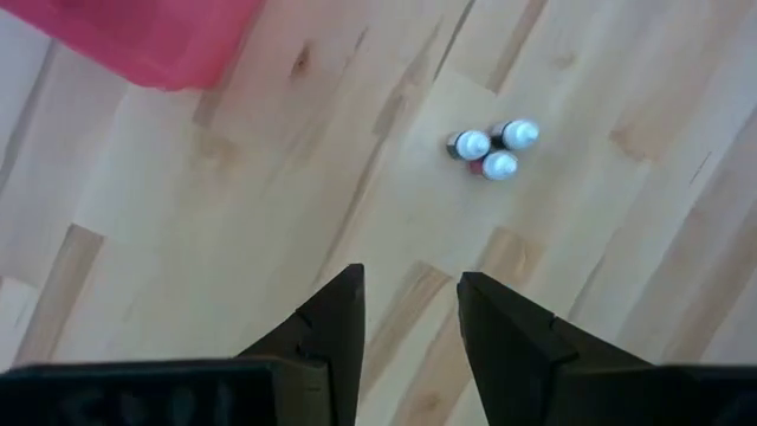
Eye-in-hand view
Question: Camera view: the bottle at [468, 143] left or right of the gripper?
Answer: right

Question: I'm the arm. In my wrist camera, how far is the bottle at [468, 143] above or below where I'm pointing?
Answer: up by 18 mm

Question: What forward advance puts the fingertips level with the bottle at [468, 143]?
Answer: around 133 mm

